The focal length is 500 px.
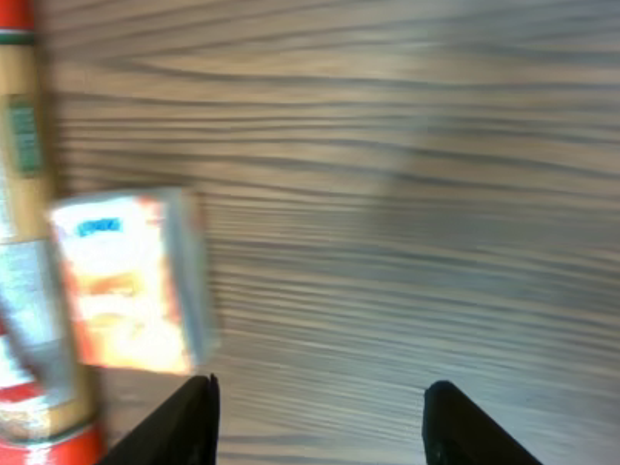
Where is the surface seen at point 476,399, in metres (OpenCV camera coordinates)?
(0.065, 0.065, 0.194)

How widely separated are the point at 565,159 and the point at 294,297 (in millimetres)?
113

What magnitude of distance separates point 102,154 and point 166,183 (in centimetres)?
3.3

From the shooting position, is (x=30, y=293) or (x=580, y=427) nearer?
(x=580, y=427)

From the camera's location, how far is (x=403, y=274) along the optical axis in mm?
188

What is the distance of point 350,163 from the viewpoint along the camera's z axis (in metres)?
0.182

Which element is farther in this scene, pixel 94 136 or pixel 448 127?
pixel 94 136

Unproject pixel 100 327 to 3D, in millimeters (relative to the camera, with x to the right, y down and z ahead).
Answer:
(-85, 38, 206)

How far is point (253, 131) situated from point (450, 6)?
0.082m

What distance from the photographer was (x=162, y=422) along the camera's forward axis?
0.244 feet

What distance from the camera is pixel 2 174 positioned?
0.666 ft

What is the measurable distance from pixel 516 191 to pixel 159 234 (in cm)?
12.9

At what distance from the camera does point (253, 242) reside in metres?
0.205

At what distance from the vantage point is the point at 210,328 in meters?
0.219

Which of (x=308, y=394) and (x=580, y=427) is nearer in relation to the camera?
(x=580, y=427)

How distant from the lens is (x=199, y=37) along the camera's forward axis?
7.34 inches

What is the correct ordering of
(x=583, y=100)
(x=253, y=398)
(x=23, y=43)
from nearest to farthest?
1. (x=583, y=100)
2. (x=23, y=43)
3. (x=253, y=398)

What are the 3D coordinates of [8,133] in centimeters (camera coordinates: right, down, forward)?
(-12.0, -4.0, 20.0)

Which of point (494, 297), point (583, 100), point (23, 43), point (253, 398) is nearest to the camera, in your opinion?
point (583, 100)

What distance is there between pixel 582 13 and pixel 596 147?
4.1 cm

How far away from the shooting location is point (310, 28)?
0.172 metres

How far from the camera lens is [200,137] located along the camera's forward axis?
0.652 feet
